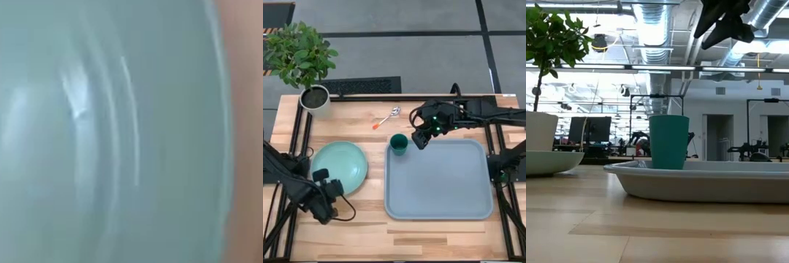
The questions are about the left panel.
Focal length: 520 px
(1) Range to the point at x=116, y=204?
Solution: Approximately 16.6 cm
(2) Range to the point at x=257, y=213?
Solution: Approximately 16.1 cm
(3) Range to the point at x=134, y=115?
Solution: Approximately 16.8 cm
(4) Range to the point at x=262, y=91?
Solution: Approximately 16.4 cm
(5) Range to the point at x=226, y=66?
Solution: Approximately 16.4 cm
(6) Range to the point at x=192, y=191?
Solution: Approximately 16.3 cm
